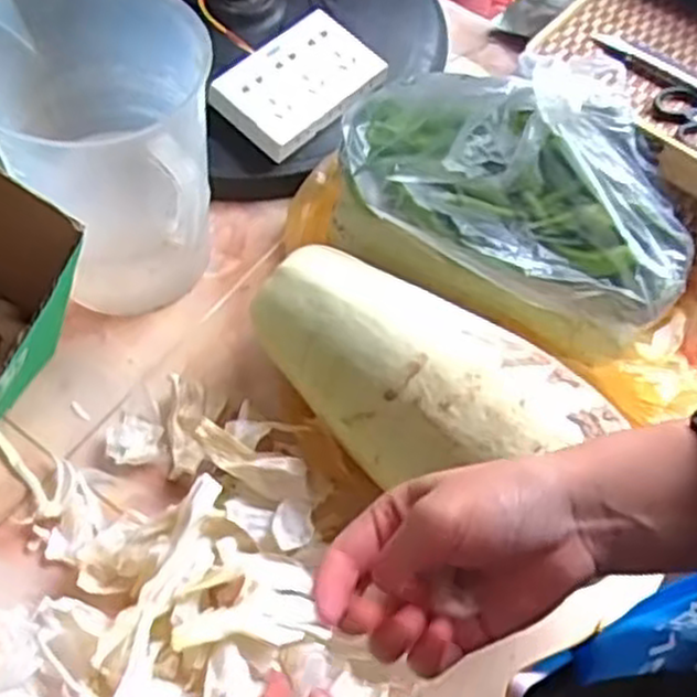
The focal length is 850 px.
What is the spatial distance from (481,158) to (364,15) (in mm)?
313

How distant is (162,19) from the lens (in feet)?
1.937

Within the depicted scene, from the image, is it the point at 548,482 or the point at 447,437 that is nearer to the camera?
the point at 548,482

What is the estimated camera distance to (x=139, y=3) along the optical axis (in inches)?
22.84

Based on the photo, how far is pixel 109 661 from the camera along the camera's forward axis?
1.739 feet

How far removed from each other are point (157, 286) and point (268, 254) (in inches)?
4.31

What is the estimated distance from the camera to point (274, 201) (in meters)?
0.752

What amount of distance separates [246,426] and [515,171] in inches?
10.35

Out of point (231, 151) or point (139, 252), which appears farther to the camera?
point (231, 151)

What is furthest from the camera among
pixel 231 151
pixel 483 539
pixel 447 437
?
pixel 231 151

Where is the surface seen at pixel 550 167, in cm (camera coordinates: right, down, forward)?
(14.6, -13.1, 60.7)

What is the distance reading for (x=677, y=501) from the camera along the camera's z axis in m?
0.343

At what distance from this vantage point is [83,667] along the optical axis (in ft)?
1.668

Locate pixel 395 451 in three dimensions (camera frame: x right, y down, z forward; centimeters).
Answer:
(3.0, 6.5, 54.1)

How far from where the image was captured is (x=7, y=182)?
19.52 inches

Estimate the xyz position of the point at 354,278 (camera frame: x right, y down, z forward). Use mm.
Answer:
(4, -50, 601)

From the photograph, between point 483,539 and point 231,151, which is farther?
point 231,151

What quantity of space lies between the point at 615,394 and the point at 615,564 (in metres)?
0.272

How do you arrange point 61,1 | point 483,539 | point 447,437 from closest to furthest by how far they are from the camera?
point 483,539
point 447,437
point 61,1

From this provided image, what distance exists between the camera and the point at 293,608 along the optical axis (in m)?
0.533

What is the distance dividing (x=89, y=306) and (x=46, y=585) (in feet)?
0.732

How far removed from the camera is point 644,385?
593mm

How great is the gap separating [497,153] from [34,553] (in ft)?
1.412
